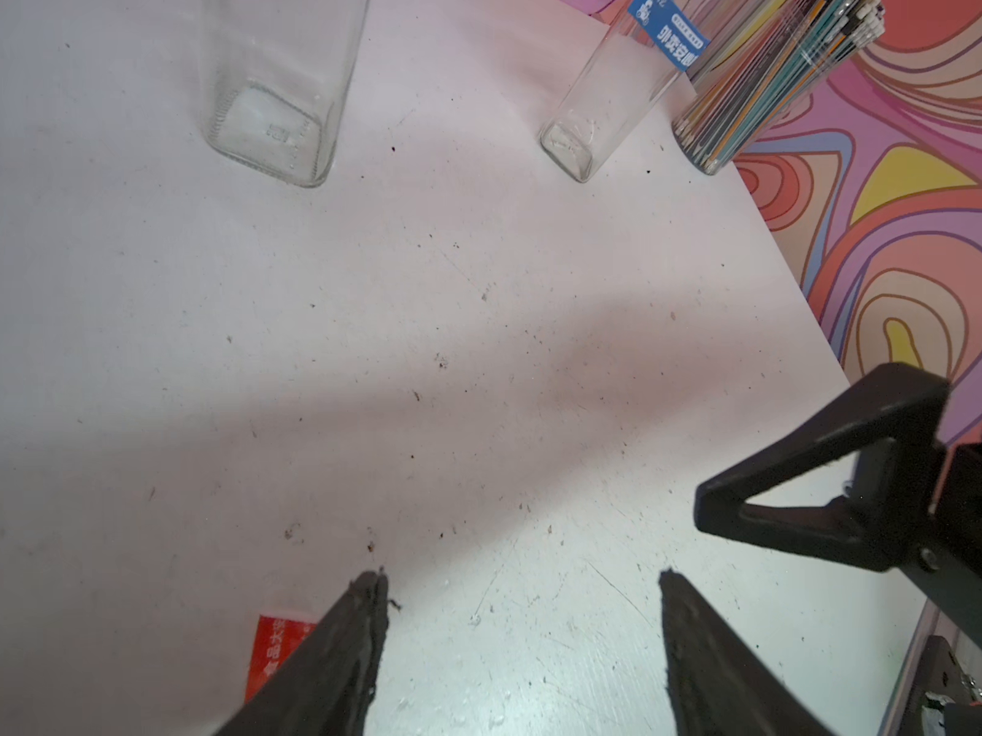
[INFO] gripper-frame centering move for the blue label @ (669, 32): 0.095 m right and 0.144 m up
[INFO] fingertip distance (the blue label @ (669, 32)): 0.307 m
